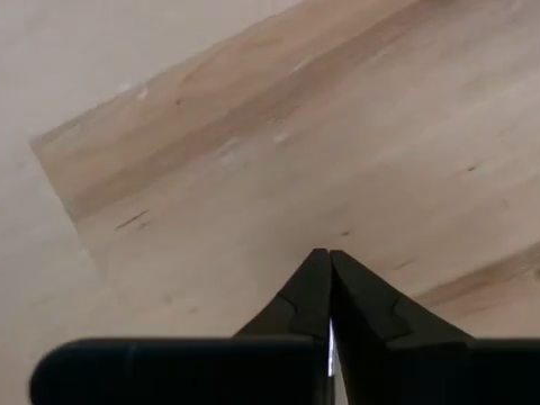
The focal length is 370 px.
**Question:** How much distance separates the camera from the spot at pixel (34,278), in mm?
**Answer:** 122 mm

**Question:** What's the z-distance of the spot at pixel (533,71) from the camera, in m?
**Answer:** 0.099 m

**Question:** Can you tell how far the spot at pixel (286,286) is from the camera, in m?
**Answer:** 0.080 m

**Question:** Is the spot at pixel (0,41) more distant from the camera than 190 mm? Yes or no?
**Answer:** No

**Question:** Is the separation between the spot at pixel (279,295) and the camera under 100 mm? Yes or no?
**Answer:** Yes

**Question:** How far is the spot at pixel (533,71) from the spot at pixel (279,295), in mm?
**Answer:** 97 mm

